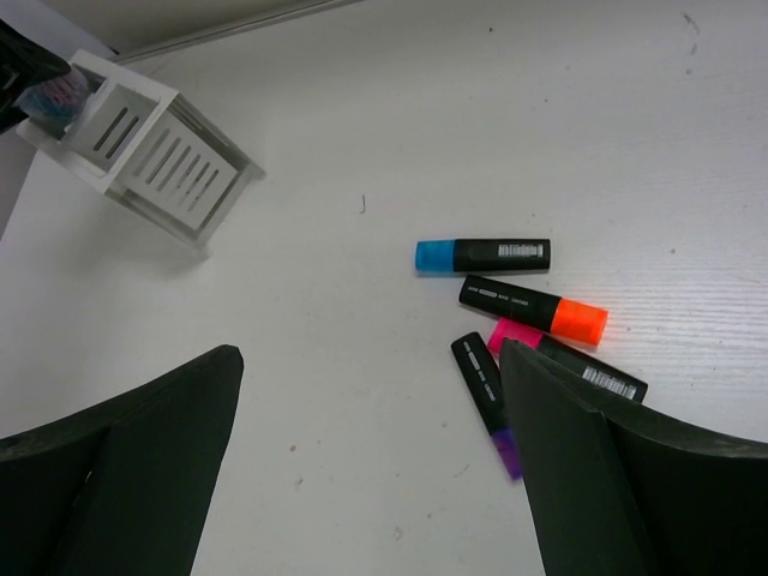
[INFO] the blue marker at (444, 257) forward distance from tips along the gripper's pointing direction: 18.3 centimeters.
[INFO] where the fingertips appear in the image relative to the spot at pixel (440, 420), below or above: Above.
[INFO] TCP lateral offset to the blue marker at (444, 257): Right 5.3 centimeters.
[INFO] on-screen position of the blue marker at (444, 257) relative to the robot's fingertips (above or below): Above.
